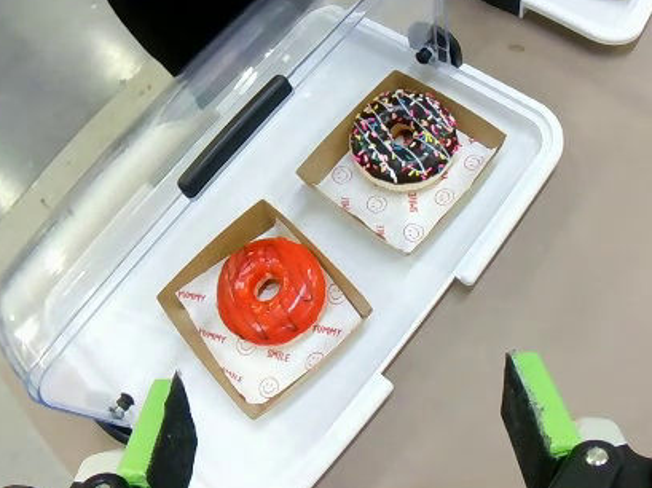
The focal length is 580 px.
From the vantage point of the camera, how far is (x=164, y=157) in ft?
1.15

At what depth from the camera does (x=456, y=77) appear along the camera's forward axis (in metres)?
0.52

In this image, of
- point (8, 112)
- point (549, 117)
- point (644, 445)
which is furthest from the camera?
point (8, 112)

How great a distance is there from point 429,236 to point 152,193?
24.2 centimetres

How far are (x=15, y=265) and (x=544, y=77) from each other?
1.647 ft

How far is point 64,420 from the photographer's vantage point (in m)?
0.50

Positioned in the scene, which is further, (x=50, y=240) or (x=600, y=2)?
(x=600, y=2)

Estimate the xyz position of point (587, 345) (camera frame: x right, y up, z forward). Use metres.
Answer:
(0.214, -0.086, 0.438)

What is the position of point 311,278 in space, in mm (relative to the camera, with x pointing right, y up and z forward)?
(-11, -27, 459)

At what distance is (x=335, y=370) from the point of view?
0.46 metres

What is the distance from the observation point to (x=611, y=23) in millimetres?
522

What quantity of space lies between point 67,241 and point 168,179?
85 mm

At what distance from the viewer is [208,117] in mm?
354

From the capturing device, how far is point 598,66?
52.3 cm

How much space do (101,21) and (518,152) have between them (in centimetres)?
205.4

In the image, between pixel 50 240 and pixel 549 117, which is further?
pixel 549 117

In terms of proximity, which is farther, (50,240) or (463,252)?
(463,252)

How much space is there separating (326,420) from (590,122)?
36.5 cm

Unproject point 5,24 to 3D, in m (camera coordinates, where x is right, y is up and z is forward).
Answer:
(-1.468, 0.970, 2.208)

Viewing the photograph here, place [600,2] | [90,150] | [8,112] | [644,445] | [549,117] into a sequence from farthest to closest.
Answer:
[8,112] > [90,150] > [600,2] > [549,117] > [644,445]

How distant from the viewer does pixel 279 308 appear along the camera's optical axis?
1.505 feet

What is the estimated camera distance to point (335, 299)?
1.576 feet

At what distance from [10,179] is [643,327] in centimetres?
200.9
